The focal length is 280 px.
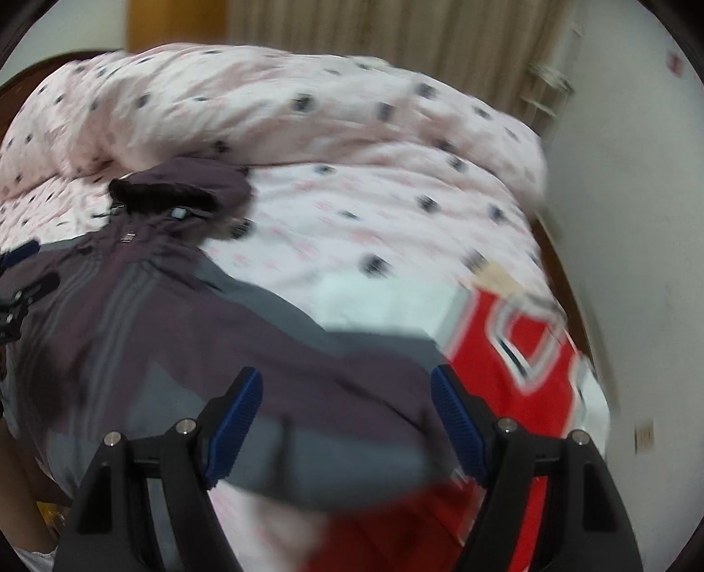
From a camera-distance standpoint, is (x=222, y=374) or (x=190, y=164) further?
(x=190, y=164)

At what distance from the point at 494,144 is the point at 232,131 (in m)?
0.457

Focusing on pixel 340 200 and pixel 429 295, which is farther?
pixel 340 200

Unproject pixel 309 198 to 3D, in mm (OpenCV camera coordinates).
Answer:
(-61, -127, 384)

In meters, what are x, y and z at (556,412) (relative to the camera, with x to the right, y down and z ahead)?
(0.193, 0.116, 0.187)

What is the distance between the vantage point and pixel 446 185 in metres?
0.438

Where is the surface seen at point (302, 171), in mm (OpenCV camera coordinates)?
(-77, -179, 403)

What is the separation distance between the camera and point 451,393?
0.090m

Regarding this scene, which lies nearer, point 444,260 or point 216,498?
point 216,498

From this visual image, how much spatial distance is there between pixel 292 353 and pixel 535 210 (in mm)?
630

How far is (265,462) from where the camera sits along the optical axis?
154 millimetres

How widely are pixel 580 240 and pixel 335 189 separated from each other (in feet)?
4.215

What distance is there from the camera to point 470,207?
1.390 ft

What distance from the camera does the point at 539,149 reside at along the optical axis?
50.6 cm

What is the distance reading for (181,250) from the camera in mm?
256

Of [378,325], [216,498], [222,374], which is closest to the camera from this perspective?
[216,498]

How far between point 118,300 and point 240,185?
0.698 ft

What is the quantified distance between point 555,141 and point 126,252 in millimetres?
2035

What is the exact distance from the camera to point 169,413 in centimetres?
17.0

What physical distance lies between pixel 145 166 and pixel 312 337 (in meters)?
0.462

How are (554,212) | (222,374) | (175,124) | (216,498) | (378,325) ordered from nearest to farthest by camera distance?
(216,498) < (222,374) < (378,325) < (175,124) < (554,212)

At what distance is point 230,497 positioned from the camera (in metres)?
0.143

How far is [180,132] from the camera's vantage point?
314mm
